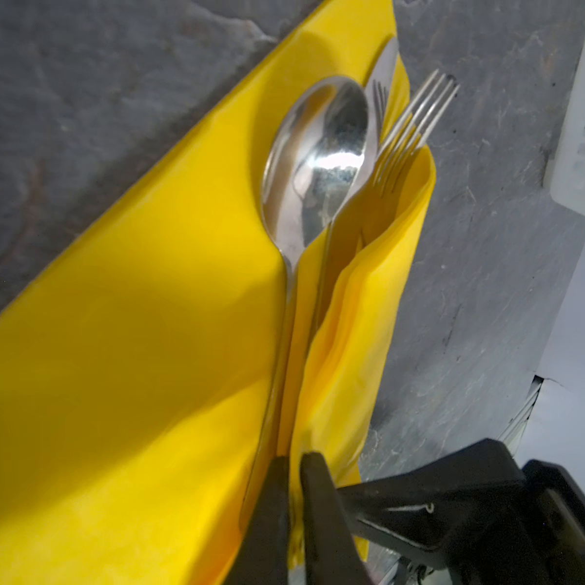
Operator: Compared with the fork at pixel (x=417, y=118), is the silver spoon at pixel (x=318, y=162) farther from the camera or closer to it?
Robot: closer
Operator: With respect to the camera, is the fork at pixel (x=417, y=118) moved farther or closer when it's brought to the yellow paper napkin at pixel (x=130, y=385)?
Robot: closer
Operator: Should the gripper go down or up in the frame to widen its gap from the silver spoon at pixel (x=318, y=162)?
Robot: down
Operator: In the camera frame, which vertical direction should the end effector take to reach the fork at pixel (x=417, y=118): down or up?
Robot: up
Operator: Would you say the yellow paper napkin at pixel (x=130, y=385) sits to the left of the claw? True or false?
Robot: True.
Operator: Gripper stays still; the fork at pixel (x=417, y=118) moves. Left or right in the image to align?
Robot: left
